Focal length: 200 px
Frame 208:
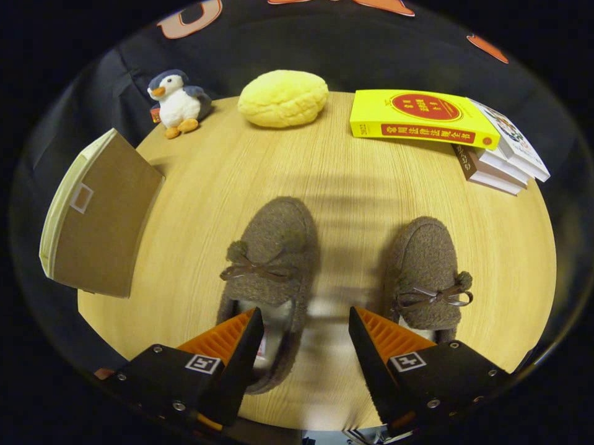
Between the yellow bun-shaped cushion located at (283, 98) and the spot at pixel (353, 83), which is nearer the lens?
the yellow bun-shaped cushion located at (283, 98)
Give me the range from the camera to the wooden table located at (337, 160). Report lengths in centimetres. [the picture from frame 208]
about 30.0 cm
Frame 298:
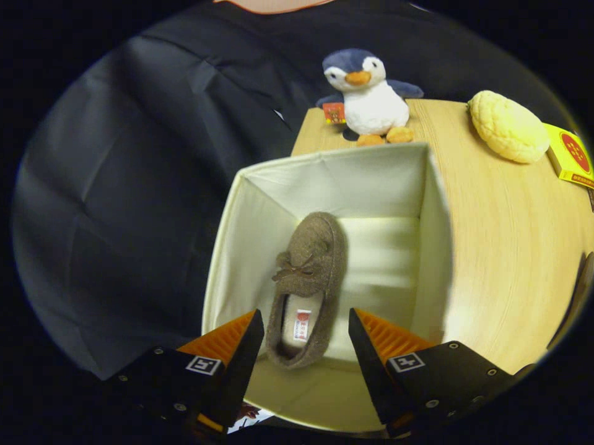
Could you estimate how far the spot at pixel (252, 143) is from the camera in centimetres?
about 72.2 cm
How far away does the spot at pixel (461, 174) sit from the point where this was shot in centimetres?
about 25.0 cm
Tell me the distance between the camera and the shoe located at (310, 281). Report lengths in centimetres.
about 21.4 cm
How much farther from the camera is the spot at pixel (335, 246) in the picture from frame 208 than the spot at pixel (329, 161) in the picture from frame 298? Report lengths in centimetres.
7.2 cm
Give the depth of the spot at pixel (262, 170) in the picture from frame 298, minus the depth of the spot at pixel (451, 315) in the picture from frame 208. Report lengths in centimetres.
7.9 cm
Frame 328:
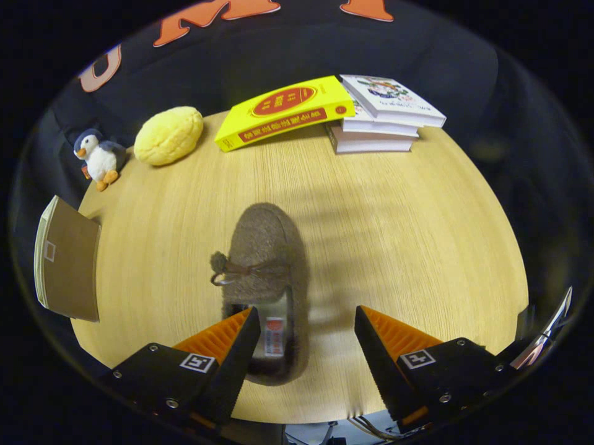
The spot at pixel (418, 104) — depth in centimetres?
about 26.9 cm
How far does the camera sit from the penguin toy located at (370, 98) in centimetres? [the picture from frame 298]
about 25.9 cm
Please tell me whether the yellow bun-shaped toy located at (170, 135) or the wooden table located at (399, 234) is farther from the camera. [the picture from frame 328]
the yellow bun-shaped toy
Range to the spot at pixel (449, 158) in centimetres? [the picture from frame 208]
about 27.8 cm
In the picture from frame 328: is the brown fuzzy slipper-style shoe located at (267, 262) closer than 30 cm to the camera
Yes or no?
yes
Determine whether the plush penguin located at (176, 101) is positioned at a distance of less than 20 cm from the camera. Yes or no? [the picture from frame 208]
no
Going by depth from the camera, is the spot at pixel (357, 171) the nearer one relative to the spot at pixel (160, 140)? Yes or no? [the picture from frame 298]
yes
